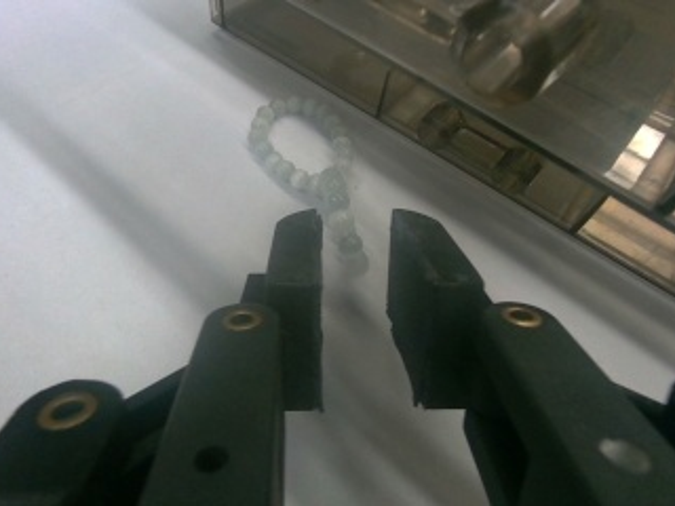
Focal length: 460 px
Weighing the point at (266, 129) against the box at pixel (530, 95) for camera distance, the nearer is the box at pixel (530, 95).
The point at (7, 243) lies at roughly 11.7 cm from the camera.
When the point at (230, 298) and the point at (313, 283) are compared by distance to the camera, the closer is the point at (313, 283).
